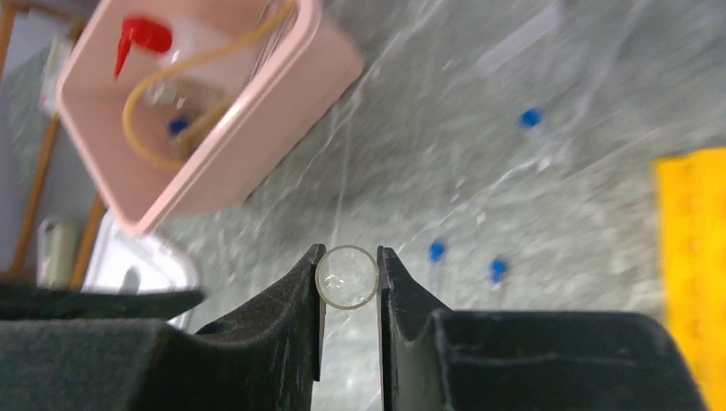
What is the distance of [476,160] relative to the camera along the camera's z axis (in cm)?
37.5

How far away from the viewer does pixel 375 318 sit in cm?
42.7

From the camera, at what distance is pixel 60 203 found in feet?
2.263

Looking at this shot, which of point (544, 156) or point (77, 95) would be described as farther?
point (77, 95)

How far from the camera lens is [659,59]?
0.309 metres

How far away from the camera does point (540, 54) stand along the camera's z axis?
0.347m

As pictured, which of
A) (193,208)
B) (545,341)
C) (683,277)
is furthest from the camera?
(193,208)

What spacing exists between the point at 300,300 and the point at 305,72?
0.921 ft

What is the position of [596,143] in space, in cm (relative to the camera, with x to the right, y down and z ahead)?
(20.0, -5.3, 32.9)

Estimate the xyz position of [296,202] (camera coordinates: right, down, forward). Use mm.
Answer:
(-79, -3, 469)

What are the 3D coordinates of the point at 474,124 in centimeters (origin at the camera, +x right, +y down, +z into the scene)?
(10.8, -7.8, 37.5)

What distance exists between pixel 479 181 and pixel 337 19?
24.2 centimetres

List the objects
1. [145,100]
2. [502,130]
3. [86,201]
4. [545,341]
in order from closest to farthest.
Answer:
[545,341] < [502,130] < [145,100] < [86,201]

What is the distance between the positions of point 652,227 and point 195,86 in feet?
1.599

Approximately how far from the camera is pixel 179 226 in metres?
0.560

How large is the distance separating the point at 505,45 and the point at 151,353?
1.292 ft

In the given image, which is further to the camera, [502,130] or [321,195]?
[321,195]

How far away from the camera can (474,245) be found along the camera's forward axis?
1.239ft

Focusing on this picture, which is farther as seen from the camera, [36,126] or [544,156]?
[36,126]

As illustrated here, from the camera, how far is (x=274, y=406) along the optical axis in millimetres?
68

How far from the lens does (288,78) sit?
324mm

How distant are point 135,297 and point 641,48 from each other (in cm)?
42.2

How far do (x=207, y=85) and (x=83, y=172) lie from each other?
0.352 m
